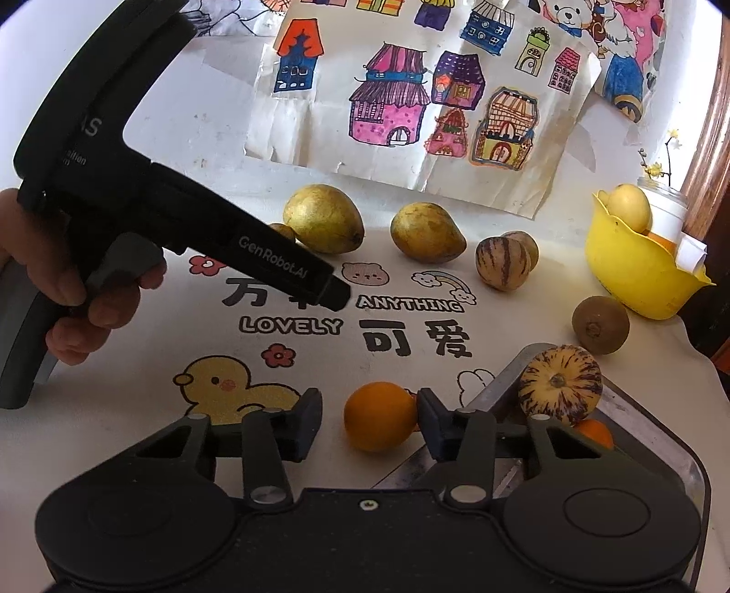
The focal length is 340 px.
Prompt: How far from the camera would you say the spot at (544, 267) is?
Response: 36.1 cm.

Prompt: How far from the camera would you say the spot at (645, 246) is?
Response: 27.0 cm.

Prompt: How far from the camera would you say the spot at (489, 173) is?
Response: 35.3 cm.

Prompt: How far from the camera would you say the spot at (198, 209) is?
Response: 9.4 cm.

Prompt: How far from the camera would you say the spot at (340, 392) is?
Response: 17.9 cm.

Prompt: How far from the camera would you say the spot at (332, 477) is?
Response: 14.1 cm.

